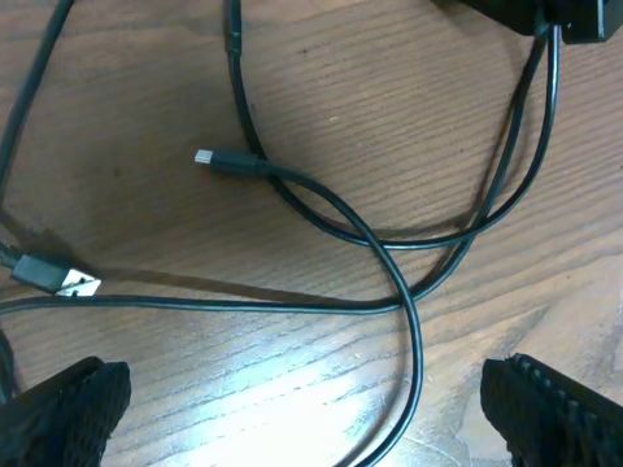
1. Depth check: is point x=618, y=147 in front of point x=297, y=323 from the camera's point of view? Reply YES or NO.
NO
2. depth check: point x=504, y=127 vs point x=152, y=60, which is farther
In this photo, of point x=504, y=127 and point x=152, y=60, the more distant one is point x=504, y=127.
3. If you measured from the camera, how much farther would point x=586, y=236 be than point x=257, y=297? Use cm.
Along the optical axis, point x=586, y=236 is offset behind point x=257, y=297 by 3.8cm.
